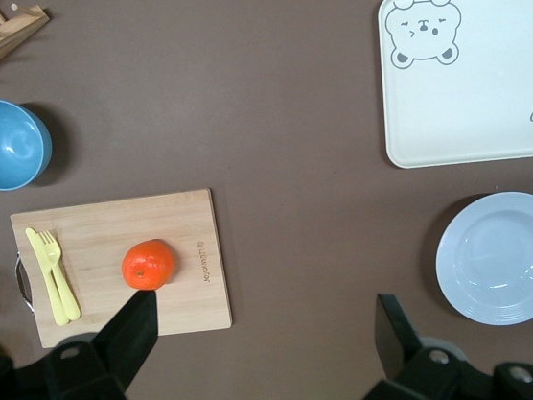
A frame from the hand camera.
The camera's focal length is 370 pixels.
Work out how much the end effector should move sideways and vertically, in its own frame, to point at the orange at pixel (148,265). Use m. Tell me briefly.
Go 0.203 m to the left and 0.107 m down.

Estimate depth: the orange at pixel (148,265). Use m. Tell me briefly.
I'd estimate 0.551 m.

